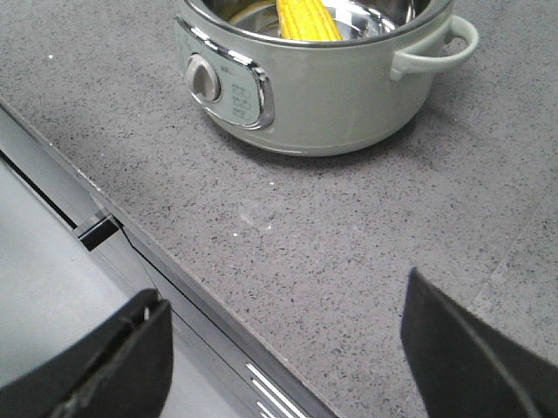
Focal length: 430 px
Looking at the point at (186, 197) and the point at (538, 357), the camera sits closer to the point at (538, 357).
The picture puts the point at (275, 259) at a depth of 13.8 in.
The depth at the point at (501, 268) is 13.5 in.
When the point at (452, 306) and the point at (458, 104) are compared by distance to the camera, the closer is the point at (452, 306).
